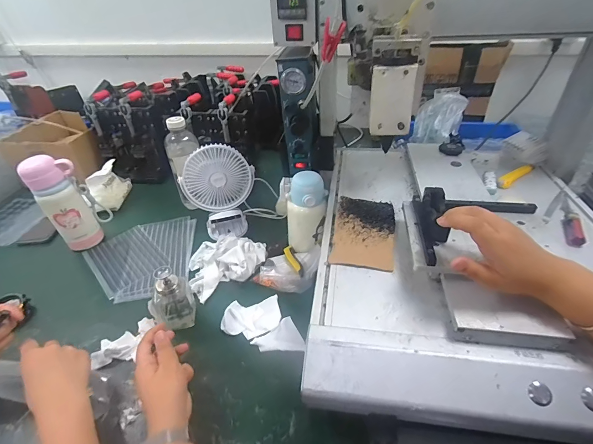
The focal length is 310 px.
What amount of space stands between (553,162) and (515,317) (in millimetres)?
431

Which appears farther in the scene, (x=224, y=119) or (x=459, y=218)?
(x=224, y=119)

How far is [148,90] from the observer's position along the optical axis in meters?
0.939

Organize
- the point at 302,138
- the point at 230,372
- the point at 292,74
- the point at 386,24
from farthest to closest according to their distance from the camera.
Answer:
the point at 302,138
the point at 292,74
the point at 230,372
the point at 386,24

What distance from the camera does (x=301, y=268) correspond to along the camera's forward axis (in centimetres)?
61.5

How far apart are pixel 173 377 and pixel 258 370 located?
0.131 metres

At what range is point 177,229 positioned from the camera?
2.518 ft

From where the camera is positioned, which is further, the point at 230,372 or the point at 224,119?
the point at 224,119

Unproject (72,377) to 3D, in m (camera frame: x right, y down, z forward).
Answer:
(-0.287, 0.200, 0.421)

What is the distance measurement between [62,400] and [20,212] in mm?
697

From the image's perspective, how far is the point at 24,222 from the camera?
0.822m

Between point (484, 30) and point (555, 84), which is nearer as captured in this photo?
point (484, 30)

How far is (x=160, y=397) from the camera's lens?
15.66 inches

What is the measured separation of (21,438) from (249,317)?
33.5 cm

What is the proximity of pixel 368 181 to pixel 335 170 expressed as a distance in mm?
85

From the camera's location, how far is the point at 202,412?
0.454 m

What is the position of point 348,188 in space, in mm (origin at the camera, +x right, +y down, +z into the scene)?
(105, -69, 625)

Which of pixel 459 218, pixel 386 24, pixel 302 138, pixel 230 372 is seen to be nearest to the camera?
pixel 459 218

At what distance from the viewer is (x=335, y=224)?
20.70 inches

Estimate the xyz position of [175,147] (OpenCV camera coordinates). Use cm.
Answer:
(-28.7, -17.9, 74.8)

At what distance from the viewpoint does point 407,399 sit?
1.102 ft

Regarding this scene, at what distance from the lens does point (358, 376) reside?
0.351 meters

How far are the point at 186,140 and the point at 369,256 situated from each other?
54.3cm
